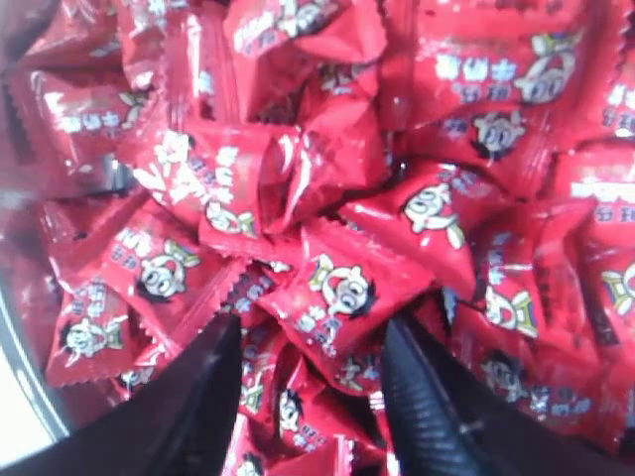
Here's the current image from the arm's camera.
Find the distance between the spot at pixel column 83, row 447 and the camera.
A) 0.064 m B) 0.127 m C) 0.032 m D) 0.016 m
Answer:
A)
Find the distance between the spot at pixel column 290, row 224 and the camera.
A) 0.119 m B) 0.032 m C) 0.050 m D) 0.077 m
Answer:
A)
Find the distance between the spot at pixel column 336, row 144 and the camera.
A) 0.104 m B) 0.062 m
Answer:
A)
Find the distance between the spot at pixel column 540, row 50 and the camera.
A) 0.046 m B) 0.087 m
Answer:
B)
